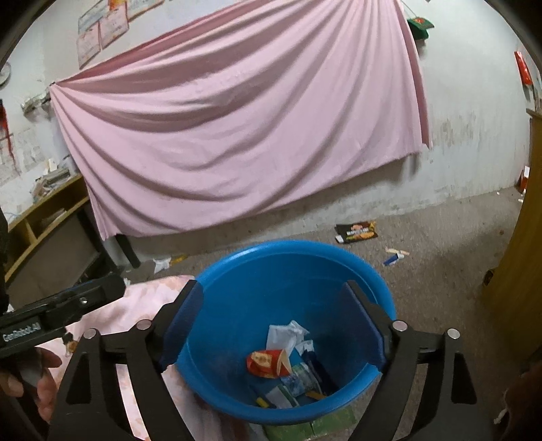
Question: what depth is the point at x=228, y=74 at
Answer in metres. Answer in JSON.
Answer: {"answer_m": 0.665}

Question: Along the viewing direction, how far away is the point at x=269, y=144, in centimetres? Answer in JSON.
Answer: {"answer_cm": 81.2}

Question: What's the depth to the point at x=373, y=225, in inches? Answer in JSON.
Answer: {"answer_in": 40.4}

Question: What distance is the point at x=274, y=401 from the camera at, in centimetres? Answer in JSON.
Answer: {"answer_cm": 30.3}

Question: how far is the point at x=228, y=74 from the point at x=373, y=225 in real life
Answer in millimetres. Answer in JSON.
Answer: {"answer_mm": 1014}

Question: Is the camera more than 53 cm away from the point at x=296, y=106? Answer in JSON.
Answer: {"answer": true}

